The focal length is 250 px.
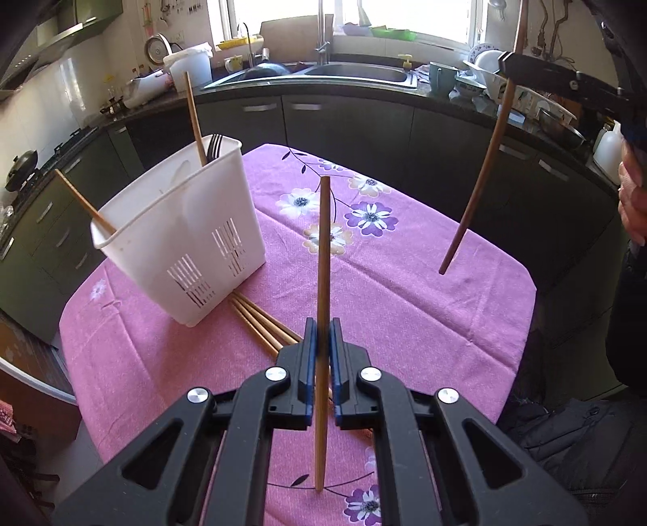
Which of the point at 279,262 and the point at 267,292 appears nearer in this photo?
the point at 267,292

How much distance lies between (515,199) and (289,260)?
2.425 feet

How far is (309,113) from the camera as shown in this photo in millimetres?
658

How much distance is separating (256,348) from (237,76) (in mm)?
1139

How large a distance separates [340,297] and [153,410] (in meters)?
0.253

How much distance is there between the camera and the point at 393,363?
0.224 m

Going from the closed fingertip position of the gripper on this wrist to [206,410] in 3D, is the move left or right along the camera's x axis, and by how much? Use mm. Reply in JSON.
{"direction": "left", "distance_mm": 33}

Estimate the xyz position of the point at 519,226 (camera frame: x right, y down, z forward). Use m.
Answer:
(0.678, -0.133, 0.647)

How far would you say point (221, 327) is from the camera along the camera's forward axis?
253 mm

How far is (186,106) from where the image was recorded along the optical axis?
736 millimetres

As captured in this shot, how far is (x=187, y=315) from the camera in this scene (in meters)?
0.231

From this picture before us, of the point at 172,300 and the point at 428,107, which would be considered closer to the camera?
the point at 172,300

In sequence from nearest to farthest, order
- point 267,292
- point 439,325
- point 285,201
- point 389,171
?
1. point 439,325
2. point 267,292
3. point 285,201
4. point 389,171

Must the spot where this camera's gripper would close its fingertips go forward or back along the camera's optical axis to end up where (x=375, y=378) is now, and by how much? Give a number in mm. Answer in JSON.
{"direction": "back", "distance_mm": 55}

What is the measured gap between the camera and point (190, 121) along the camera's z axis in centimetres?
79.9

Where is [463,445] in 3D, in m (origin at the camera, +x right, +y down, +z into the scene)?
(0.037, 0.046, 0.044)

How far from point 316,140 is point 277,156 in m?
0.344

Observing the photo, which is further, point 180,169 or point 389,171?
point 389,171

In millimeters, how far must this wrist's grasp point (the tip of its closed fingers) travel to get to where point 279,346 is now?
120

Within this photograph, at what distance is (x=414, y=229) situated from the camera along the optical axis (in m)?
0.327

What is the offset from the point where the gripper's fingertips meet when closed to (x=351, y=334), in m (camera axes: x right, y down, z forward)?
(0.031, 0.035, 0.114)

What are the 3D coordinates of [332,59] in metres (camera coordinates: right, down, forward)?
(0.051, -0.972, 0.877)

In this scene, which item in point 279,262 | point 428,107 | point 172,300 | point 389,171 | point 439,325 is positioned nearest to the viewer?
point 172,300

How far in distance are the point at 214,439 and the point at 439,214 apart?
0.380 metres

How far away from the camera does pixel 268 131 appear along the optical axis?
0.761 metres

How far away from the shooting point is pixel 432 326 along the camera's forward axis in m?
0.244

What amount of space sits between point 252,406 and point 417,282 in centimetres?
25.3
